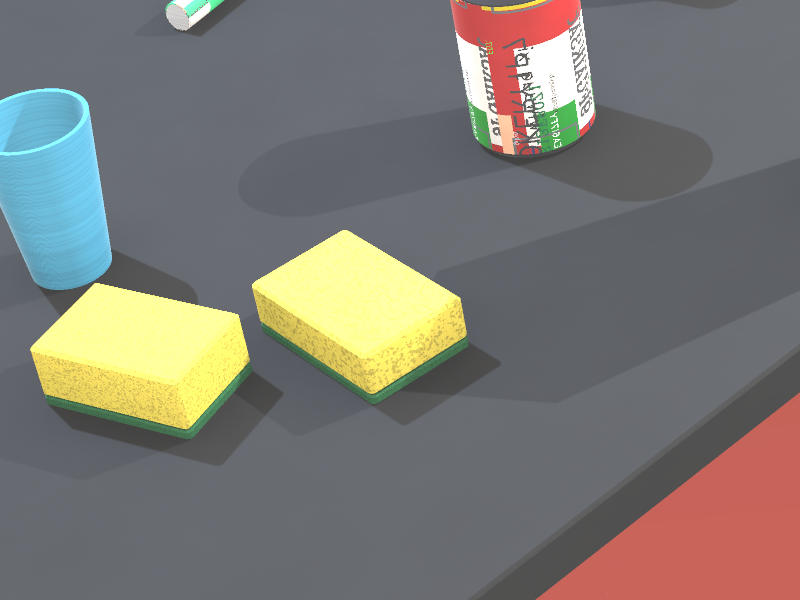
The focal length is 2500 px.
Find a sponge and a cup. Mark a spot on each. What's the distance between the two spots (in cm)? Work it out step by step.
Sponge: pixel (142, 360), depth ≈ 130.5 cm
Cup: pixel (53, 187), depth ≈ 139.2 cm
Offset across the image ≈ 11.1 cm
Depth offset = 139.2 - 130.5 = 8.7 cm
Straight-line distance = sqrt(offset across the image^2 + depth offset^2) = sqrt(11.1^2 + 8.7^2) = 14.1 cm
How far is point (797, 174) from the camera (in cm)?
141.3
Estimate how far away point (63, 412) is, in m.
1.346
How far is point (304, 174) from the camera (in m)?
1.498
